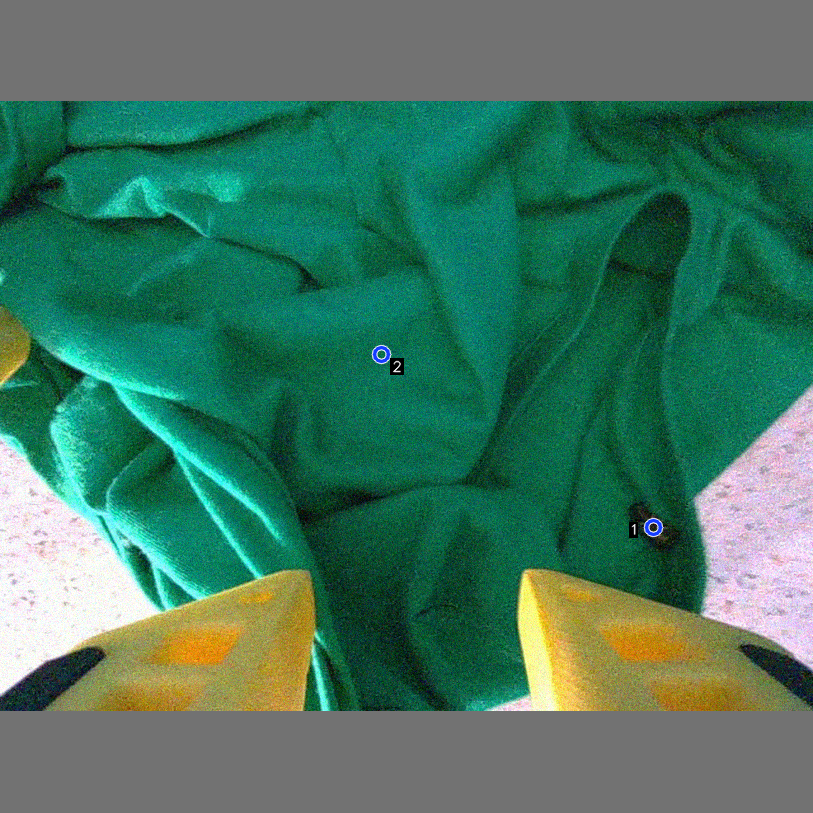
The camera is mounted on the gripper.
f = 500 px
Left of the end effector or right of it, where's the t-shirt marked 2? Pretty sure it's left.
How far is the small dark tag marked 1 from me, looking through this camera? Somewhere near 0.172 m.
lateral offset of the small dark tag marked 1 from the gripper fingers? From here, 0.084 m to the right.
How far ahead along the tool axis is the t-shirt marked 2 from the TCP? Still 0.087 m.
